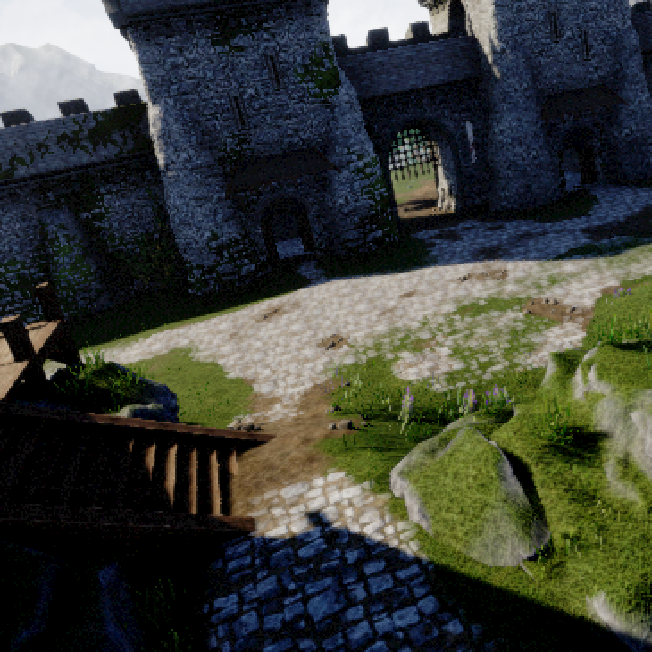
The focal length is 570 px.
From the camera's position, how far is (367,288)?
2611 cm

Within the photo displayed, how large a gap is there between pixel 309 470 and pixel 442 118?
30494 millimetres

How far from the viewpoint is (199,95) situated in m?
29.8

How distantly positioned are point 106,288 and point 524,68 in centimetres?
2753

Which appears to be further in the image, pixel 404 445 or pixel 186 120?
pixel 186 120

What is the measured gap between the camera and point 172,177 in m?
30.5

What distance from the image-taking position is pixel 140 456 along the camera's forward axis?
462 inches

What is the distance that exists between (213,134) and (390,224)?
1088 cm

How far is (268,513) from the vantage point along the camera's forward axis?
33.8 ft

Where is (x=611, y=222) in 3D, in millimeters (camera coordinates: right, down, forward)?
(14934, -5389, 27587)

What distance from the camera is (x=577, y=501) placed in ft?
26.7

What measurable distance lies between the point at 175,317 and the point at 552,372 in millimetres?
21212

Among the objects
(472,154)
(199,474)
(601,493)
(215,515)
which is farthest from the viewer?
(472,154)

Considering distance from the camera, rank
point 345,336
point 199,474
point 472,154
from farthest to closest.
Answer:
point 472,154 → point 345,336 → point 199,474

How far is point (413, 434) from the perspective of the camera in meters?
13.2

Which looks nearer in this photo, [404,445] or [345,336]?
[404,445]

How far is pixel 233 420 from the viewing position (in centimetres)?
1760

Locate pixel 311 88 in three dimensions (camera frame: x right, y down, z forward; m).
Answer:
(-0.70, -13.03, 30.65)

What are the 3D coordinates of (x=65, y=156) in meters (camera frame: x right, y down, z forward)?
(-13.50, -9.12, 32.04)

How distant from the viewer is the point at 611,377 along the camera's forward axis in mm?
9594

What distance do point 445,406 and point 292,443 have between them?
4.38m

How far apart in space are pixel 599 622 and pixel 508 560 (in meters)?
1.42

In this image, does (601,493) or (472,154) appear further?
(472,154)
